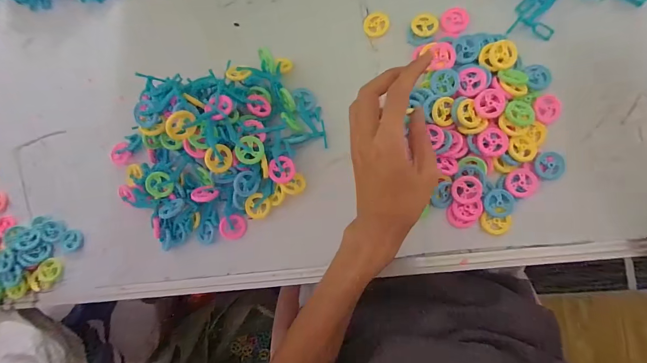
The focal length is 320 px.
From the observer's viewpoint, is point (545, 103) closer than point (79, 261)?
Yes

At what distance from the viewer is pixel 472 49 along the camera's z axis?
344 mm

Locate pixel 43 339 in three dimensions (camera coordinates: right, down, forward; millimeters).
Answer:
(-378, 213, 429)

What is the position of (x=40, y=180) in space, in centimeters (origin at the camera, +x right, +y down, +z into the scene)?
(-38.8, -0.2, 43.6)

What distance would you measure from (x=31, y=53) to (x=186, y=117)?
0.34 meters

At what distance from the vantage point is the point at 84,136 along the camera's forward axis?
453 mm

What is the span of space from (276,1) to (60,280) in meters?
0.46

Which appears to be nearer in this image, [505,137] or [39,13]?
[505,137]

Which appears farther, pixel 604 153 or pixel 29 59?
pixel 29 59

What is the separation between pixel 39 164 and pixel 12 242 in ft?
0.36

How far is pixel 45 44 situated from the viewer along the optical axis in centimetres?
45.1

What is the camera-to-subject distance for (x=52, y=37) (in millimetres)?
454

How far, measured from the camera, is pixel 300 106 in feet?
1.23

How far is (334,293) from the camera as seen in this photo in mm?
290

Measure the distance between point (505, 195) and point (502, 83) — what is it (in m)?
0.12

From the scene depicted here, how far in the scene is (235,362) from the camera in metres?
0.71

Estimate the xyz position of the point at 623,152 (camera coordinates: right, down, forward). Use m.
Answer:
(0.314, -0.030, 0.332)

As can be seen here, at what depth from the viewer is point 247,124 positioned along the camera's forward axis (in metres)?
0.35

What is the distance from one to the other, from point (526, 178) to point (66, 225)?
0.57m

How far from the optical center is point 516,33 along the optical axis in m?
0.35

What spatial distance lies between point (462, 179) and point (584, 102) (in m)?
0.16
